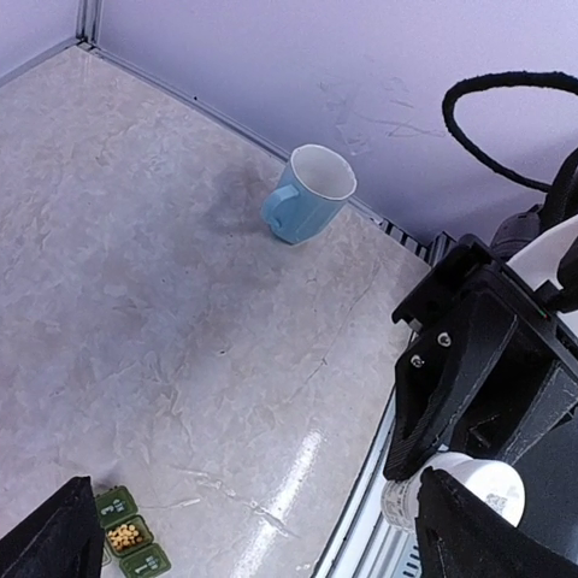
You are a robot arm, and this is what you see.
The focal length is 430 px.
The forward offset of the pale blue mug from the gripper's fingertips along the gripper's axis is 40.9 centimeters.
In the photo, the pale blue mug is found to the right of the gripper.
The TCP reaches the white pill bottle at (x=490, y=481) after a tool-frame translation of 6.3 centimeters right, 0.2 centimeters down and 0.0 centimeters forward.
